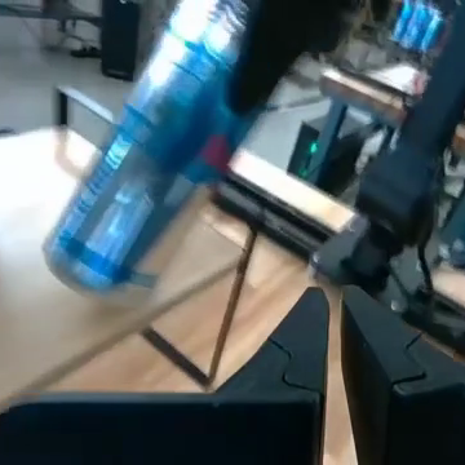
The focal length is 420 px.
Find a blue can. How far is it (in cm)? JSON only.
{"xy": [180, 133], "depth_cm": 16.8}
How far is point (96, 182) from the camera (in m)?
0.176
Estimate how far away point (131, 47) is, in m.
3.121
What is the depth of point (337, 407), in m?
0.381
